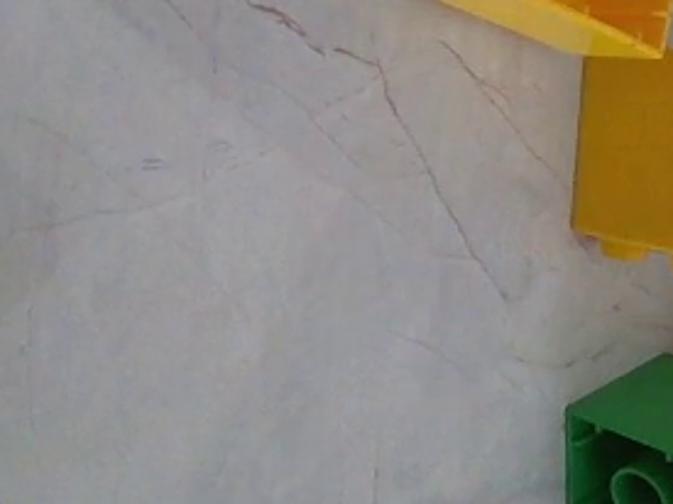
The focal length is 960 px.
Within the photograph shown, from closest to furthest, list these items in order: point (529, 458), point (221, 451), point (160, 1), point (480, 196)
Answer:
1. point (160, 1)
2. point (221, 451)
3. point (480, 196)
4. point (529, 458)

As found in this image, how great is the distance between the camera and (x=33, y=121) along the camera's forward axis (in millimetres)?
123

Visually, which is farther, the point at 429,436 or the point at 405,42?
the point at 429,436

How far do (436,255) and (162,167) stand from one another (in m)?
0.062

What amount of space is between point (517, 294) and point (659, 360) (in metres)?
0.055

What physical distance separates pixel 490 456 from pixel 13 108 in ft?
0.405

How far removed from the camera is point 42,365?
13.2 cm

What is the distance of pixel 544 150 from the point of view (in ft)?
0.640

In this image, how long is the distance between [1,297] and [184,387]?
0.035 meters

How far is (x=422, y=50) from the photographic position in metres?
0.167

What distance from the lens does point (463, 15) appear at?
0.567 ft

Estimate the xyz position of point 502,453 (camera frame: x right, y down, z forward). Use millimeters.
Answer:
(33, 40, 205)

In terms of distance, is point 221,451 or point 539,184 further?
point 539,184

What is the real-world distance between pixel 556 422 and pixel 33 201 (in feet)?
0.431

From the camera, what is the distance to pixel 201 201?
144mm

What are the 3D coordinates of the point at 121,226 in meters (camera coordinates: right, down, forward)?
(-0.031, -0.004, 0.136)

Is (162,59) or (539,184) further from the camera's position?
(539,184)

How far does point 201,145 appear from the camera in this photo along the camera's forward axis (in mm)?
142

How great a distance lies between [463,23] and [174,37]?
61mm

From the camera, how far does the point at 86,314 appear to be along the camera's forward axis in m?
0.135

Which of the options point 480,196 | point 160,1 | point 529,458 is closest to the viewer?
point 160,1

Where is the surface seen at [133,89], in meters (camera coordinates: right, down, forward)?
(-0.029, -0.023, 0.132)

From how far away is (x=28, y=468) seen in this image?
5.26 inches
